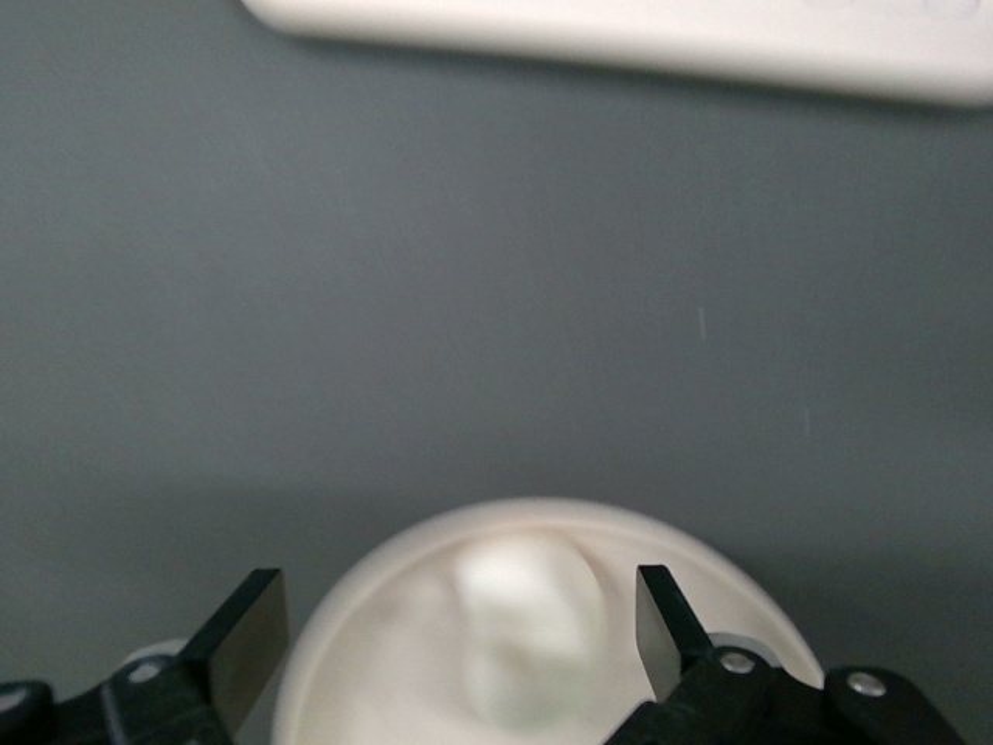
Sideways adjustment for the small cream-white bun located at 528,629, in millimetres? Right 20 mm
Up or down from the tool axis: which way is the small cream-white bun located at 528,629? Down
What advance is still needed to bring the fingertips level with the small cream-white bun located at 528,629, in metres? 0.058 m
